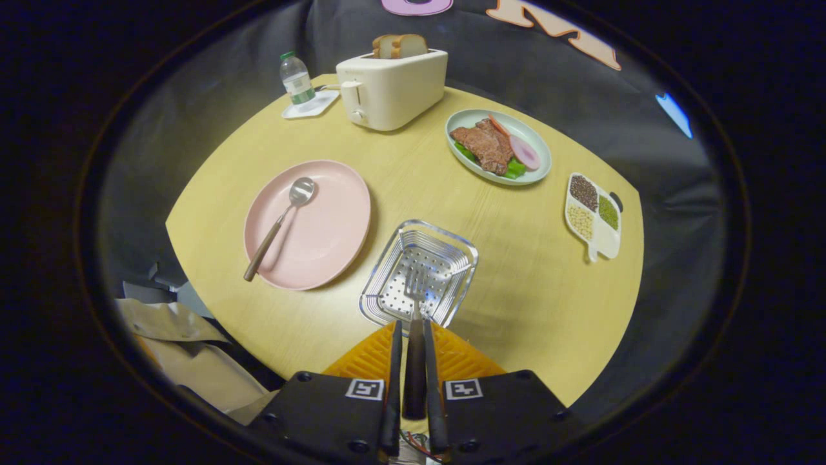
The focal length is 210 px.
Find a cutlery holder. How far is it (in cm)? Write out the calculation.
Position in the image: (445, 256)
Edge pixels: (377, 261), (463, 300)
Apparent span = √((463 - 377)² + (300 - 261)²) = 94 px
True span ≈ 12.3 cm
Depth = focal length · true span / apparent span = 210 · 12.3 / 94 = 27.5 cm
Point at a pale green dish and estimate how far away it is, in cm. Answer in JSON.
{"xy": [535, 146], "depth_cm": 32.9}
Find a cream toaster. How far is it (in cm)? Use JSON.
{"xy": [393, 91], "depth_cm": 24.2}
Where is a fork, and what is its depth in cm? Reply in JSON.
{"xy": [415, 287], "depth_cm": 25.7}
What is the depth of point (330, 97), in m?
0.385
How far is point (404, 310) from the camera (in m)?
0.249
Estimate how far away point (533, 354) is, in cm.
23.5
